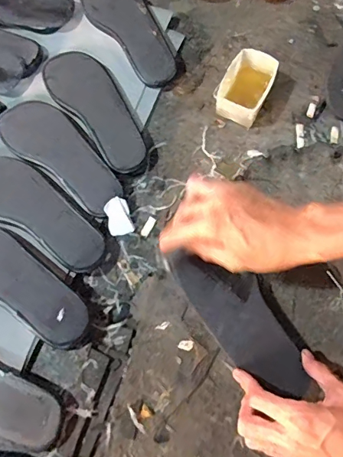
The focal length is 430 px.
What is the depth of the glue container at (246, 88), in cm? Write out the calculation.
Edges: (262, 51), (228, 120)
Actual size ≈ 11.8 cm
Apparent size = √((262 - 228)² + (120 - 51)²) = 77 px
Distance = focal length · actual size / apparent size = 430 · 11.8 / 77 = 65.9 cm
